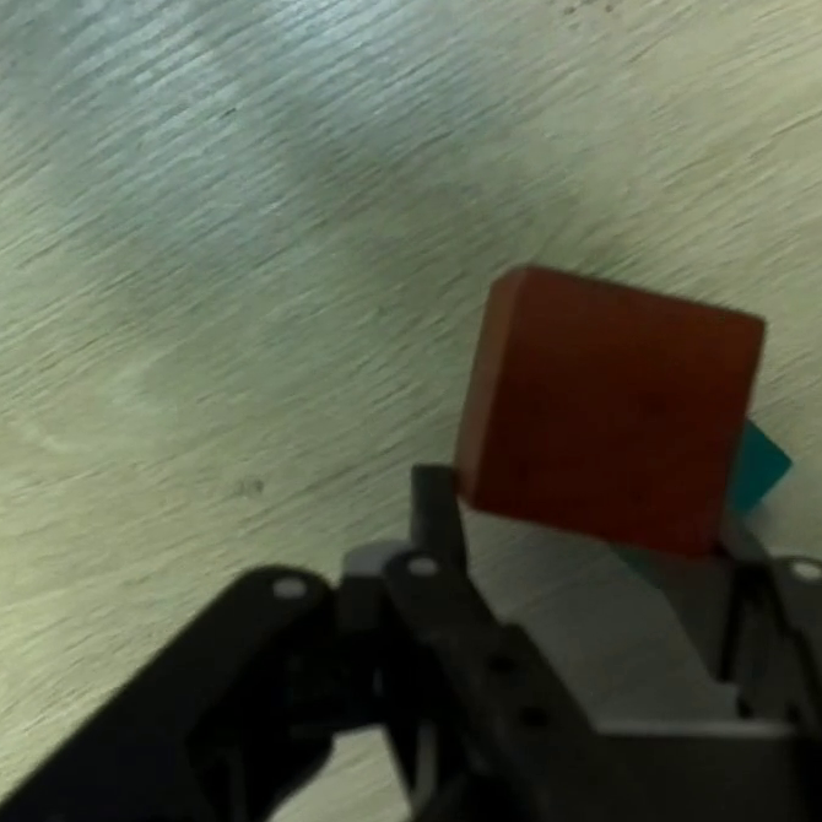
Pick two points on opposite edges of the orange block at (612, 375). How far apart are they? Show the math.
Physical size ≈ 4.2 cm
Edges: (577, 531), (633, 288)
Size in the image = √((633 − 577)² + (531 − 288)²) = 249 px
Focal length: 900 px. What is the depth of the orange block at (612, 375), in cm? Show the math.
Distance from the camera = focal length × physical size / size in the image = 900 × 4.2 / 249 = 15.2 cm
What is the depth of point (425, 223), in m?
0.277
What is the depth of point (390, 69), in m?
0.268
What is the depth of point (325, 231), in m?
0.278
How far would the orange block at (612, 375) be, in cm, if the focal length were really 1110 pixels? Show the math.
Distance from the camera = focal length × physical size / size in the image = 1110 × 4.2 / 249 = 18.7 cm
